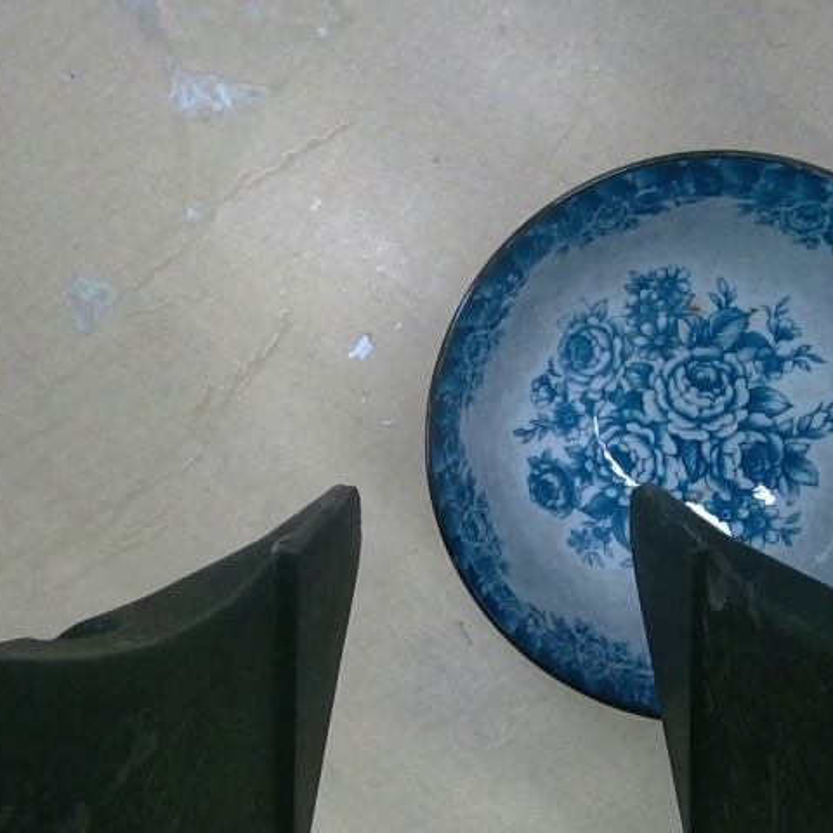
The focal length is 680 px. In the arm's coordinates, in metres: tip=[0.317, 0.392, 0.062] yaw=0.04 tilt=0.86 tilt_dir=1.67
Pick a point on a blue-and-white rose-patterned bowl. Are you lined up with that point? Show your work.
Blue-and-white rose-patterned bowl: pixel (724, 328)
Going straight down, the gripper lands at: (497, 491)
Gap right in the image: about 0.058 m
Gap up in the image: about 0.040 m
Image right, in the arm's axes = (cos(yaw), sin(yaw)) = (cos(0.04), sin(0.04)) = (0.999, 0.040)
Image up, in the arm's axes = (-sin(yaw), cos(yaw)) = (-0.040, 0.999)
Move = gap right * image right + gap up * image up = 0.058 * (0.999, 0.040) + 0.040 * (-0.040, 0.999) = (0.056, 0.042) m
Goal = tip + move = (0.317, 0.392) + (0.056, 0.042) = (0.373, 0.434) m
Distance to move = sqrt(0.056^2 + 0.042^2) = 0.070 m
Lined up (within 0.02 m)? 0.070 >= 0.02, so no
